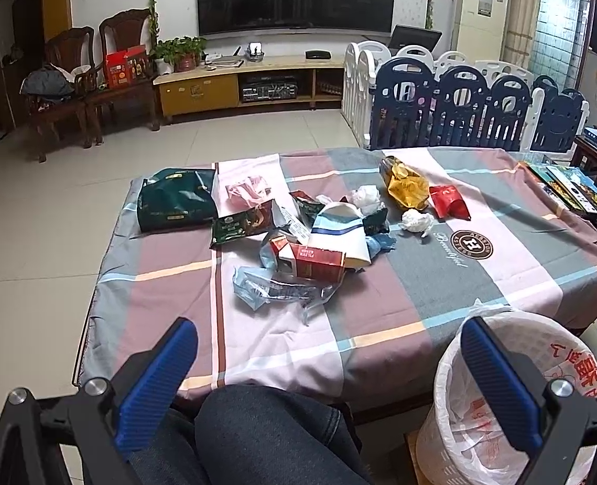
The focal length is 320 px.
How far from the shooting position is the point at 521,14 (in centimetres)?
179.5

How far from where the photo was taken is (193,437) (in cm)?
28.5

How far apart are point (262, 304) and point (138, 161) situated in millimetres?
1854

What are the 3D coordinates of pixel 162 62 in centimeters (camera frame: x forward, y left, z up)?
(205.5, 109.1, 136.7)

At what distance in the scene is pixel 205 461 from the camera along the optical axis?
0.244m

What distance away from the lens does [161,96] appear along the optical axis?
6.900 ft

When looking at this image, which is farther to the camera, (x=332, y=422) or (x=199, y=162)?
(x=199, y=162)

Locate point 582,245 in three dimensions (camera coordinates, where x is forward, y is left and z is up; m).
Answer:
(0.485, -0.596, -0.014)

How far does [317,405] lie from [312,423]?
0.026 m

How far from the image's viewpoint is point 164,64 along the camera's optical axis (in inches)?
81.57

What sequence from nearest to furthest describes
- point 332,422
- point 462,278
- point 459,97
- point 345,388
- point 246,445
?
point 246,445 < point 332,422 < point 345,388 < point 462,278 < point 459,97

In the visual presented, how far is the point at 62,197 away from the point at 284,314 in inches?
76.90

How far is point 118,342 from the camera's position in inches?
14.74

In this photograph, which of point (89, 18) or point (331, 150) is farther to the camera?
point (89, 18)

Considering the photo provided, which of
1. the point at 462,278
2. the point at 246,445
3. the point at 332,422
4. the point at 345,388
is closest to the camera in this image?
the point at 246,445

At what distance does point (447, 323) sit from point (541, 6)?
10.970 feet

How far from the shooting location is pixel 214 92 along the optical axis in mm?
2165

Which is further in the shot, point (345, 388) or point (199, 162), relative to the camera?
point (199, 162)

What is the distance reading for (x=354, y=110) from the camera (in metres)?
1.964

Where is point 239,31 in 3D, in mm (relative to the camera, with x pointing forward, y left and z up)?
(2216, 524, 1721)

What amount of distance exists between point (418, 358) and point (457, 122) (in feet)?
5.742

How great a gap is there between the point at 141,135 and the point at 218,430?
2466mm

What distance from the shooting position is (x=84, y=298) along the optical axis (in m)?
1.077
